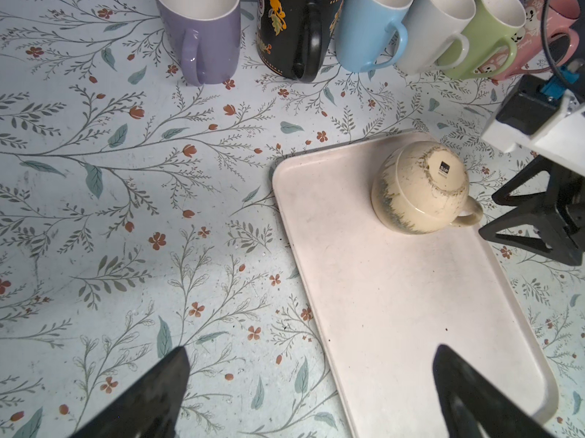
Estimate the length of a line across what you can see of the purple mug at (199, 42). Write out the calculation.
Real size ≈ 7.6 cm
Edge pixels: (170, 42), (239, 42)
Size in the image = 239 − 170 = 69 px
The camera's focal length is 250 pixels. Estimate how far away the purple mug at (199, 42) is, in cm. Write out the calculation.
Distance from the camera = focal length × real size / size in the image = 250 × 7.6 / 69 = 27.5 cm
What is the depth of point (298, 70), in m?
0.332
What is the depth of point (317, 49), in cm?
27.4
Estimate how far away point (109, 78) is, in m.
0.297
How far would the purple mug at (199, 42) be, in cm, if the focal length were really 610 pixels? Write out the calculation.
Distance from the camera = focal length × real size / size in the image = 610 × 7.6 / 69 = 67.2 cm
